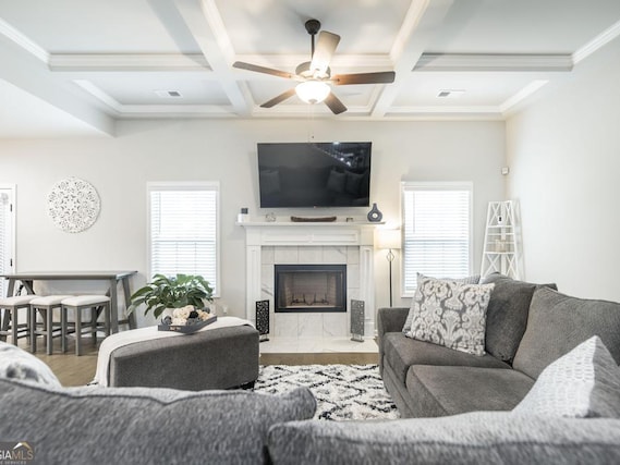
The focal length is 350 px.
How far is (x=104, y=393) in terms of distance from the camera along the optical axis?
0.66 meters

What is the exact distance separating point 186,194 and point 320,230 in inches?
72.6

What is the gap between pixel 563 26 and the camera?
9.24ft

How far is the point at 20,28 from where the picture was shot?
9.38 feet

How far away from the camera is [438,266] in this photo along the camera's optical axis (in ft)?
15.6

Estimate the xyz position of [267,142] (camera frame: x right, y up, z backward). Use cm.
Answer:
(-56, 120, -471)

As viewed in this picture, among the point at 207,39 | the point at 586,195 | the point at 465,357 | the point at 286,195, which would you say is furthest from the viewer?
the point at 286,195

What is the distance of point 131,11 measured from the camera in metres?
2.63

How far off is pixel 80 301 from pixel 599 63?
5.67m

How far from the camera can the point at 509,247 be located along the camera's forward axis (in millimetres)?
4578

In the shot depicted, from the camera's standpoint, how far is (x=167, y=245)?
15.5 ft

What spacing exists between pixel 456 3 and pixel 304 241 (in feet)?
9.61

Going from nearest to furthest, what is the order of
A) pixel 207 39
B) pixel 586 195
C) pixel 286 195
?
pixel 207 39
pixel 586 195
pixel 286 195

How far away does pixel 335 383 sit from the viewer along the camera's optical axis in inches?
118

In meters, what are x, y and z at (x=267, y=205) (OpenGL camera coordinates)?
(-0.55, 0.36, -4.64)

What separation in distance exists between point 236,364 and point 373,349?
1831 mm

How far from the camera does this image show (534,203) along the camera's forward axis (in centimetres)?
415

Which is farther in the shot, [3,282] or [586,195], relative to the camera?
[3,282]

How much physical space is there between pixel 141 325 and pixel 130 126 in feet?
8.56

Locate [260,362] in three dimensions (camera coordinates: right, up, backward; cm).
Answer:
(-49, -130, -357)

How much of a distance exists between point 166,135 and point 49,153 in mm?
1541

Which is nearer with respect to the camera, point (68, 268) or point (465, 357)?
point (465, 357)

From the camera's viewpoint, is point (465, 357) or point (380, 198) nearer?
point (465, 357)
